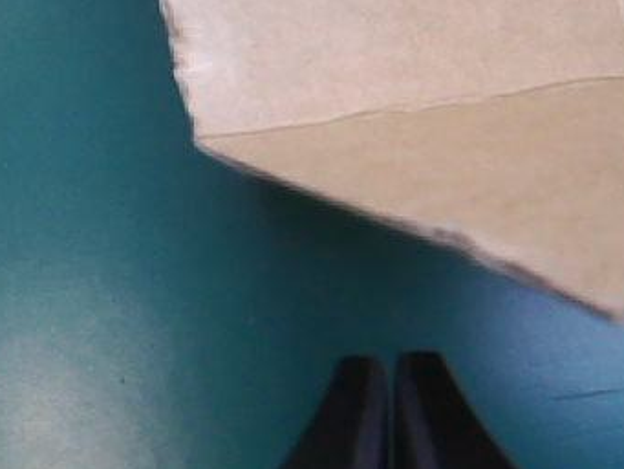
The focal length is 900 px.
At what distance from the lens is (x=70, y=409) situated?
192 millimetres

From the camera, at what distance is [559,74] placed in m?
0.178

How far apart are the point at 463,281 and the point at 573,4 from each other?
0.198ft

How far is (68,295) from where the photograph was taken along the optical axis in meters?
0.193

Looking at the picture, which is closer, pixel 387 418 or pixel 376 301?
pixel 387 418

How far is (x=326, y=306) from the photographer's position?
0.186 metres

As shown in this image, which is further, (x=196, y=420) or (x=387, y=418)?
(x=196, y=420)

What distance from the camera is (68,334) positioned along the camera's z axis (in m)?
0.192

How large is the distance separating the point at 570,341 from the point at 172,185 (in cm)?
8.8

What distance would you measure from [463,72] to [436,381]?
8.8 cm

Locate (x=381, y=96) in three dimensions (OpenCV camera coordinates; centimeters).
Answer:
(1.4, -2.7, 17.6)

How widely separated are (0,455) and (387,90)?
107 millimetres

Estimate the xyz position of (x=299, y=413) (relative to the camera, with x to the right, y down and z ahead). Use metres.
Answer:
(-0.002, 0.036, 0.186)

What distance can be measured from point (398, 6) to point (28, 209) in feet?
0.287

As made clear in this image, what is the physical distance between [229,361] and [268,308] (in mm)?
13

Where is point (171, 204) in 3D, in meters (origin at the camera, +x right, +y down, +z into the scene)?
(-0.029, -0.006, 0.191)

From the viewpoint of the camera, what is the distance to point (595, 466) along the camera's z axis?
179 mm

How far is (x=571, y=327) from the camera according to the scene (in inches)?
7.11

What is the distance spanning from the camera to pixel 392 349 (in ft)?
0.604

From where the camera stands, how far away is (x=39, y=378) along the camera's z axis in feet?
0.632
